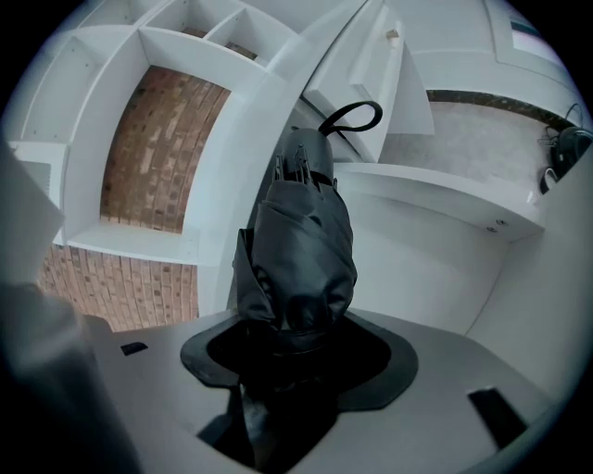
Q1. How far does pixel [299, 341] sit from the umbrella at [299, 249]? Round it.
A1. They're about 5 cm apart.

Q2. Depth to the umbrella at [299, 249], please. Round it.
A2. Depth: 7 cm.

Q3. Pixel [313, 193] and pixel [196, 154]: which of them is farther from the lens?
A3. It would be pixel [196, 154].

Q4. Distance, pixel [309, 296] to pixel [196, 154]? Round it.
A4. Best guess: 77 cm.

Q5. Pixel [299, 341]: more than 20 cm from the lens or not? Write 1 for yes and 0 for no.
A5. 0

